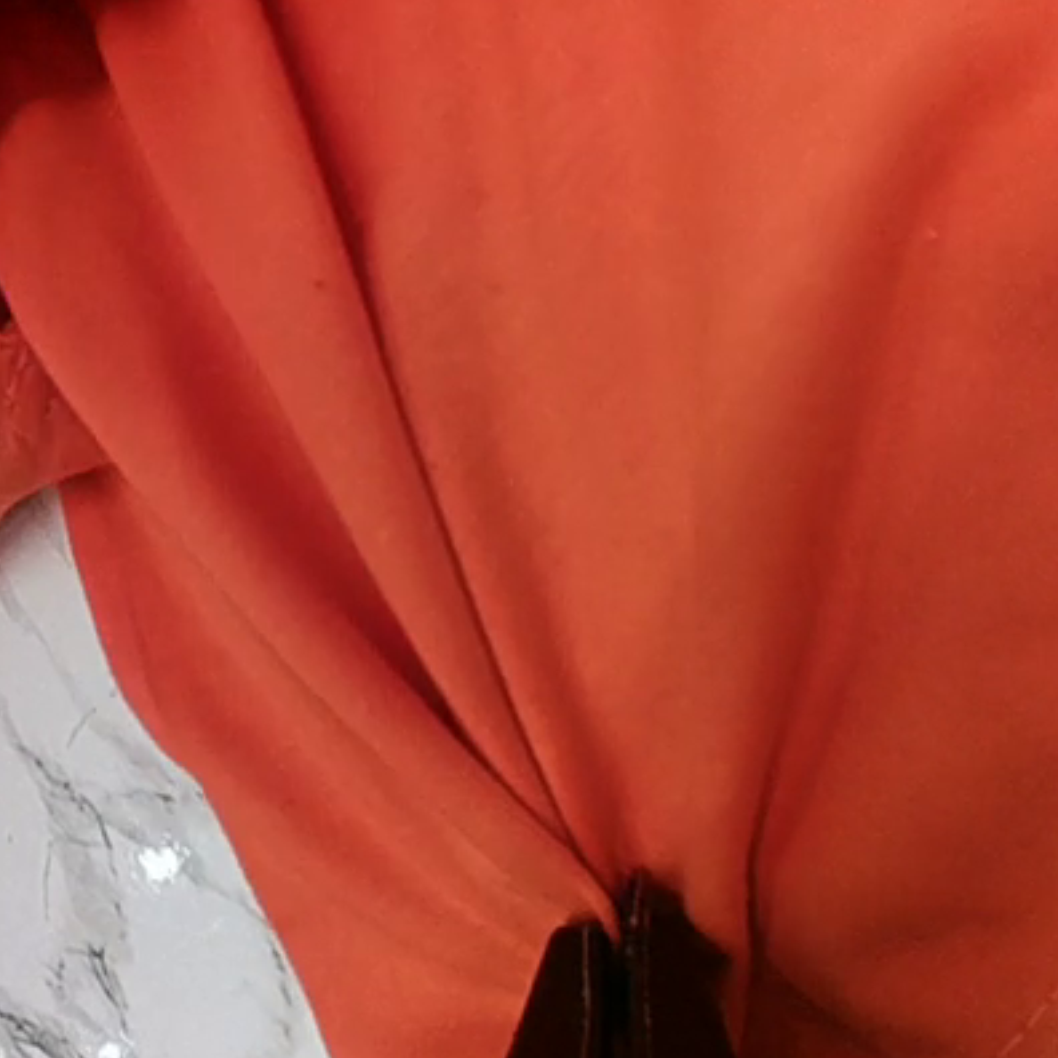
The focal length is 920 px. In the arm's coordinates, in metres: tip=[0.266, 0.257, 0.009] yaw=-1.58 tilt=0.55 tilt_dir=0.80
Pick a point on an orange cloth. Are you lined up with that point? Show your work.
Orange cloth: at (765, 386)
Going straight down, the gripper lands at: (618, 938)
Gap right in the picture ≈ 0.015 m
Gap up in the picture ≈ 0.062 m
Picture right, in the arm's axes = (cos(yaw), sin(yaw)) = (cos(-1.58), sin(-1.58)) = (-0.009, -1.000)
Picture up, in the arm's axes = (-sin(yaw), cos(yaw)) = (1.000, -0.009)
Move = gap right × picture right + gap up × picture up = 0.015 × (-0.009, -1.000) + 0.062 × (1.000, -0.009) = (0.062, -0.016) m
Target = tip + move = (0.266, 0.257) + (0.062, -0.016) = (0.328, 0.241) m
Length of the move = √(0.062² + (-0.016)²) = 0.064 m
Lined up (within 0.02 m)? 0.064 ≥ 0.02, so no
